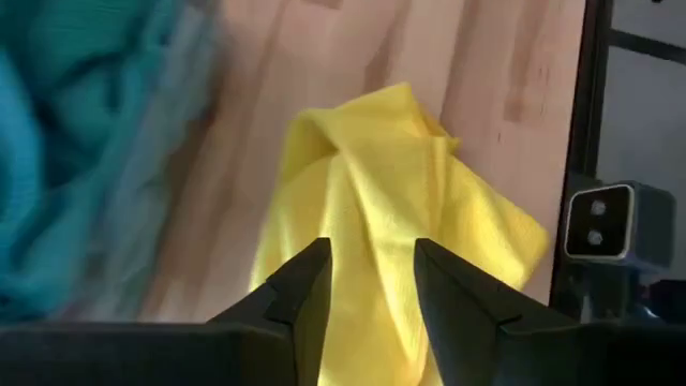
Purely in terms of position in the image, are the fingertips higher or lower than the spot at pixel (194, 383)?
higher

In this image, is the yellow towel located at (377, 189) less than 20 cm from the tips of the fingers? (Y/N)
Y

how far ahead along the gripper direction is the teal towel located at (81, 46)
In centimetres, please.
5.6 cm

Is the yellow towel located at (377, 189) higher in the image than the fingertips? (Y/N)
Y

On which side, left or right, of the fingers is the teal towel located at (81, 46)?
left

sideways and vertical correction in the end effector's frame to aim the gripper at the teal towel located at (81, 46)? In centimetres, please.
11.8 cm left / 6.5 cm up

